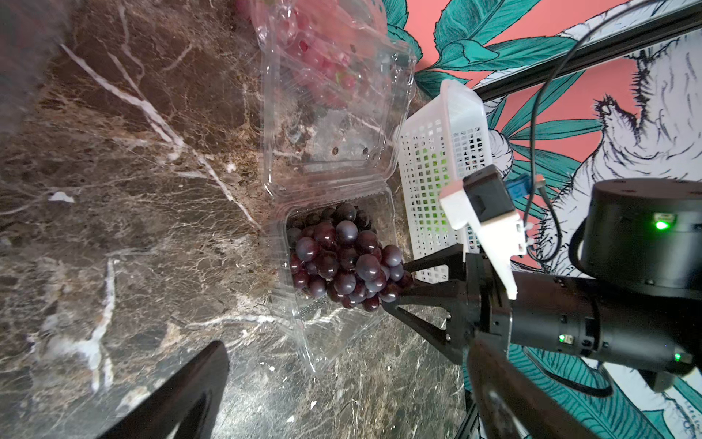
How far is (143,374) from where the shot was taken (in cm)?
15.9

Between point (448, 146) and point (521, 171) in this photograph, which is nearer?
point (448, 146)

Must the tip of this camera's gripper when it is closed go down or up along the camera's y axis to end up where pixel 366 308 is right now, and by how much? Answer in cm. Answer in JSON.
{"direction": "down", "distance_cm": 3.4}

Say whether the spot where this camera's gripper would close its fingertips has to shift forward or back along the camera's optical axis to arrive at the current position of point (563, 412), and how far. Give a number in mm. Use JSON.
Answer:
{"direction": "back", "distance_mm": 35}

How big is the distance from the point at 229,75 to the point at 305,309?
22.1cm

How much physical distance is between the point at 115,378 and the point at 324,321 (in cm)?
17.4

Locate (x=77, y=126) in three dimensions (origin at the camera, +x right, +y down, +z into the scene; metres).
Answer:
(-0.158, -0.048, 0.145)

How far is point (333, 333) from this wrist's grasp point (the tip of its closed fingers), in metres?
0.21

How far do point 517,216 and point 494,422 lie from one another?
11.7cm

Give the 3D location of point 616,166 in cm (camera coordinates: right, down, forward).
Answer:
(53.3, -8.5, 48.2)

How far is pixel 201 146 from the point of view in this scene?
196 millimetres

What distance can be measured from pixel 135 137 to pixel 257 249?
4.56 inches

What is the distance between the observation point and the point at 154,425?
2.42 inches

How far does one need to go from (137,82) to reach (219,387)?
0.621ft

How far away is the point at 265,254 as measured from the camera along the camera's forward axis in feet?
0.76

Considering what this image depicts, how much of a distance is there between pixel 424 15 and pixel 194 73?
38.7cm

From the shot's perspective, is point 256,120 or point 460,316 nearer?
point 460,316

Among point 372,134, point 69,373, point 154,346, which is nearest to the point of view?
point 69,373

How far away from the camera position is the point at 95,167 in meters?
0.15

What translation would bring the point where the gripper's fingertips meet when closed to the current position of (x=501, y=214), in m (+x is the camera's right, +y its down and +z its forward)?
(0.102, -0.049, 0.064)

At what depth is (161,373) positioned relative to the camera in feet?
0.54

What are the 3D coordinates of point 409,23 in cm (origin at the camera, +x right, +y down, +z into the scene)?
(11.2, -30.4, 42.4)

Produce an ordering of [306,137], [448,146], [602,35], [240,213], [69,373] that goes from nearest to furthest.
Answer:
1. [69,373]
2. [240,213]
3. [306,137]
4. [448,146]
5. [602,35]

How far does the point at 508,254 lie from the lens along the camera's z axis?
16.5 cm

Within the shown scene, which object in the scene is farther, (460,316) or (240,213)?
(240,213)

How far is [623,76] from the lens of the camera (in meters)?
0.48

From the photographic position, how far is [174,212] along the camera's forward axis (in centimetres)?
17.9
